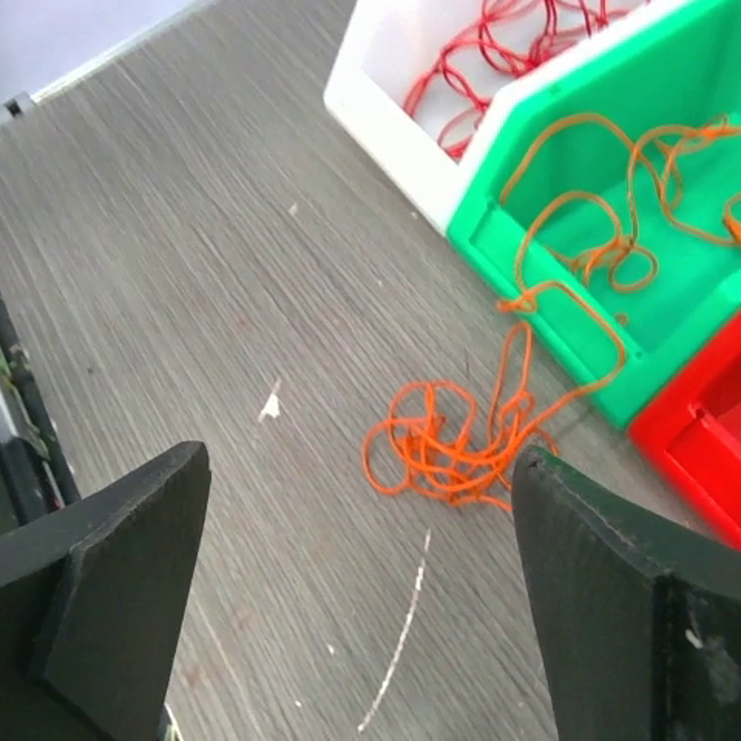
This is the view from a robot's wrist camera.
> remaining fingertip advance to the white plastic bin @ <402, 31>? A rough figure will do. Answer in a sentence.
Ignoring sideways offset, the white plastic bin @ <402, 31> is ahead of the fingertips along the approach axis by 28 cm.
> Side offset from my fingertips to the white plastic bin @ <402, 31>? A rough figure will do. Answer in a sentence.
The off-center distance of the white plastic bin @ <402, 31> from the gripper centerline is 2 cm to the right.
